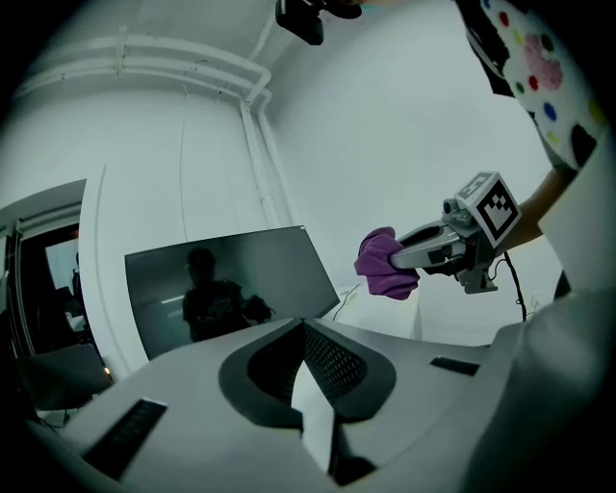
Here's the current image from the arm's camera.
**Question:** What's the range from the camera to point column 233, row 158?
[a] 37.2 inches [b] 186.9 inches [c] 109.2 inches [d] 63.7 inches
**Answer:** [a]

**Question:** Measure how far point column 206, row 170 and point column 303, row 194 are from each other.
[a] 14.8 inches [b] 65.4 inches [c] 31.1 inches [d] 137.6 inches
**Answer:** [c]

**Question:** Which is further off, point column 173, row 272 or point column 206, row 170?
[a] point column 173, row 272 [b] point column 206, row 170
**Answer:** [b]

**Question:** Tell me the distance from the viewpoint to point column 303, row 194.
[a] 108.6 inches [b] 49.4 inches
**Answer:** [b]

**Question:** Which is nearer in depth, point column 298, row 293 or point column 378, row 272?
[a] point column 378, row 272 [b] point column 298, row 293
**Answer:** [a]

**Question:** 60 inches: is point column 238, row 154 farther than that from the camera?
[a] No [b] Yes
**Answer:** [a]

